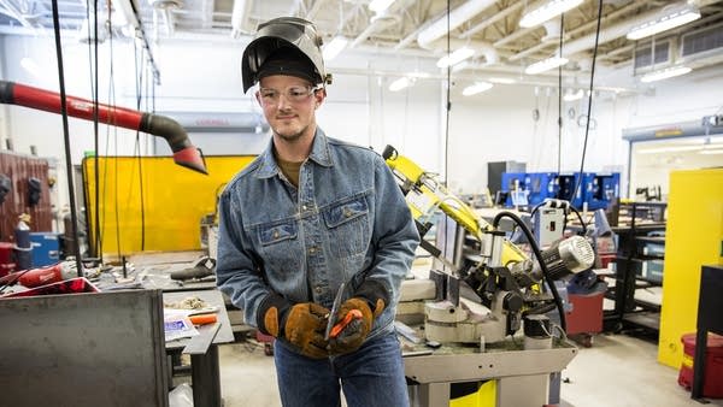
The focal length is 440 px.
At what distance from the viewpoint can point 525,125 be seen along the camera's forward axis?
10203mm

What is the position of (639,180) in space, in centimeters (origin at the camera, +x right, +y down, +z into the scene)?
(592, -50, 941)

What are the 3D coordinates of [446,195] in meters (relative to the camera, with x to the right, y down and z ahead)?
(0.39, -0.04, 2.05)

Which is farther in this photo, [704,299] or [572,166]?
[572,166]

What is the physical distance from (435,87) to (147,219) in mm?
7015

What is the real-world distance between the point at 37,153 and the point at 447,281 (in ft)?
25.2

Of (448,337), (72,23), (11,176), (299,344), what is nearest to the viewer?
(299,344)

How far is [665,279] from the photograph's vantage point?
3426 millimetres

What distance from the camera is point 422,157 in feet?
30.6

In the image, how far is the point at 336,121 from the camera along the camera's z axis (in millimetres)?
8734

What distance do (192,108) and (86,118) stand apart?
18.8 ft

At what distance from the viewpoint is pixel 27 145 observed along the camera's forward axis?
708 cm

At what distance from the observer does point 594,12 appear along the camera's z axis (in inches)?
272

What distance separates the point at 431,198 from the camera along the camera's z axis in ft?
6.69

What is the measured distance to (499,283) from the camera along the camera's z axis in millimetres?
1894

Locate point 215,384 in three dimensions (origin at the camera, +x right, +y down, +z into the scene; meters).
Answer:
(-0.47, 0.59, 1.43)

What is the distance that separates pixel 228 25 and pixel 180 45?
93 cm

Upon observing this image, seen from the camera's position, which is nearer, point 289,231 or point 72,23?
point 289,231

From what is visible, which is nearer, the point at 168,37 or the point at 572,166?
the point at 168,37

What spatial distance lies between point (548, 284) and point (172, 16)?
7119 mm

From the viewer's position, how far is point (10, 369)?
2.86 feet

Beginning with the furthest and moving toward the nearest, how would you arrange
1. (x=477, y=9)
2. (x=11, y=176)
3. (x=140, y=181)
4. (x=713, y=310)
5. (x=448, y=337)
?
(x=477, y=9), (x=11, y=176), (x=140, y=181), (x=713, y=310), (x=448, y=337)

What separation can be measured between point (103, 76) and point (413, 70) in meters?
5.75
